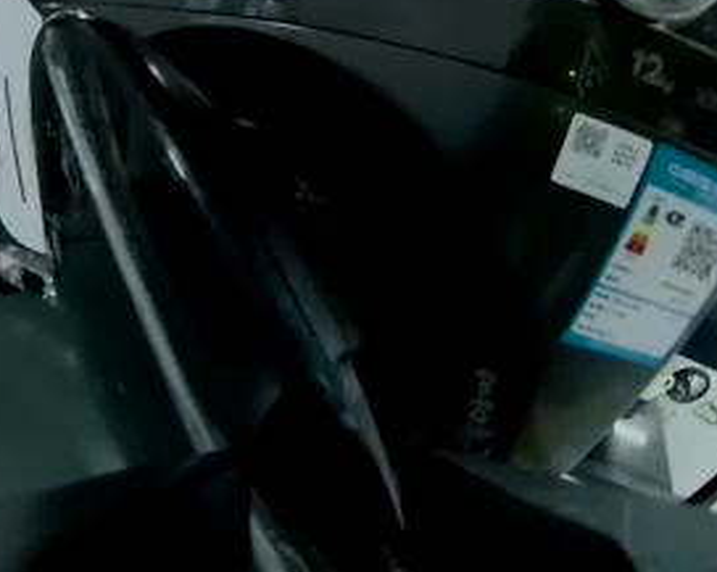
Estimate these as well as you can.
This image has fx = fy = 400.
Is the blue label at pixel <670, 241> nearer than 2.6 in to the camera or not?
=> no
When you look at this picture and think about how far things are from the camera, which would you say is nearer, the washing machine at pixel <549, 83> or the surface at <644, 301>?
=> The washing machine at pixel <549, 83> sits closer.
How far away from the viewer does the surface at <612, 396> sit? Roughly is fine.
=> About 22 cm from the camera.
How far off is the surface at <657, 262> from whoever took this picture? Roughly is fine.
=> It's 17 cm away.
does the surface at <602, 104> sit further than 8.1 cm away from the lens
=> yes
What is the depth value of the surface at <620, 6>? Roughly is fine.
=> Roughly 12 cm.
